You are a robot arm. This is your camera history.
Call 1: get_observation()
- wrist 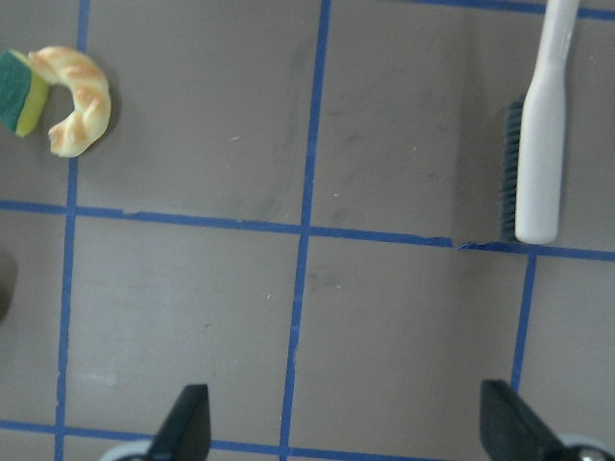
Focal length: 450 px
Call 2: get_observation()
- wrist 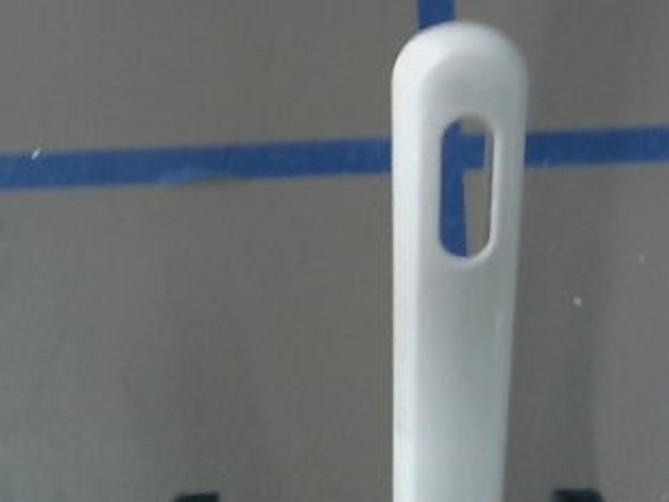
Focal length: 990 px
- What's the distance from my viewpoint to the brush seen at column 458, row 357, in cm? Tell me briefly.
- I'd estimate 21.1 centimeters.
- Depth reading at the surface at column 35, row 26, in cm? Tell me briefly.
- That's 25.9 centimeters.
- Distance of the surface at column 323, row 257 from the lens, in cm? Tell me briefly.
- Approximately 26.7 centimeters.
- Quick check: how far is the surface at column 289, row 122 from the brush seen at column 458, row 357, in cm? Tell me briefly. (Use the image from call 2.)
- Straight line: 8.6 centimeters.
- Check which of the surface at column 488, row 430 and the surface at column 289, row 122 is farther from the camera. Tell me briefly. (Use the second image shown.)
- The surface at column 289, row 122 is more distant.
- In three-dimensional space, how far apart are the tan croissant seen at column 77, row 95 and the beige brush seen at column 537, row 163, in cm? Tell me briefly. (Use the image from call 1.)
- They're about 43.7 centimeters apart.
